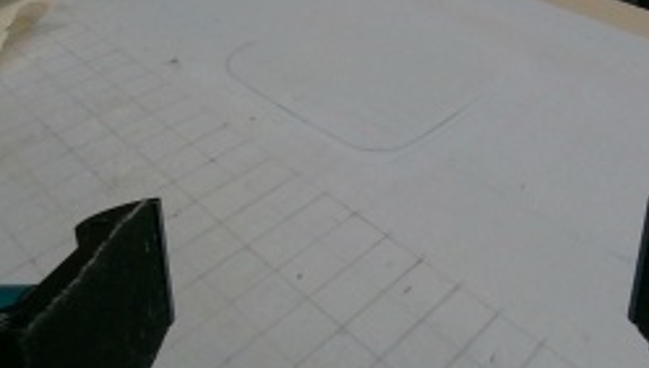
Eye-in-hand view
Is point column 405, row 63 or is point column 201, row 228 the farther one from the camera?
Point column 405, row 63
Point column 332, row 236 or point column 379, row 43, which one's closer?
Point column 332, row 236
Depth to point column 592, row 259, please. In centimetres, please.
Approx. 23.7cm
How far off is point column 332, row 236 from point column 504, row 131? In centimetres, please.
Approx. 12.1cm
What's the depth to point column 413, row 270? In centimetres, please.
Approx. 23.5cm
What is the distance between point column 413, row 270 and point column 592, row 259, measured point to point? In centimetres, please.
Approx. 7.8cm
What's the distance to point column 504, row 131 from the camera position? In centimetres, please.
Approx. 30.6cm
